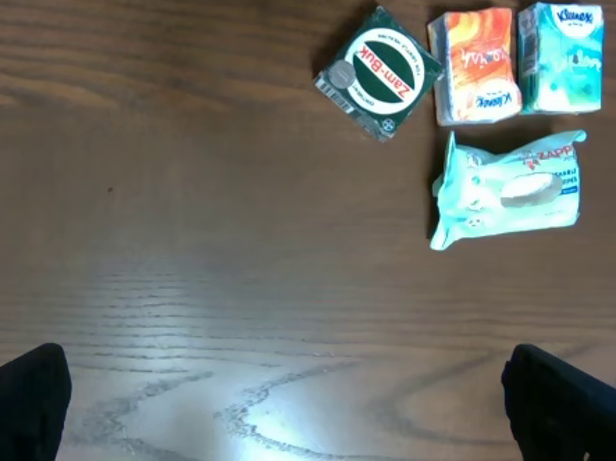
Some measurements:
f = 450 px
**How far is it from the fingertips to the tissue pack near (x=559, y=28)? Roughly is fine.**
My estimate: 0.33 metres.

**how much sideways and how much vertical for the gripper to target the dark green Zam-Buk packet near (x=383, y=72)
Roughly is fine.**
Slide 0.07 metres right and 0.02 metres up.

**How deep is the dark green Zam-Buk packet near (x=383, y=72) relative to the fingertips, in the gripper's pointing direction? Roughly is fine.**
Something like 0.24 metres.

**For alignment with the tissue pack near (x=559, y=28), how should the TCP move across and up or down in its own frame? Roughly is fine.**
Move 0.19 metres right and 0.05 metres up.

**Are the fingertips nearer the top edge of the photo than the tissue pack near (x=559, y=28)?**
No.

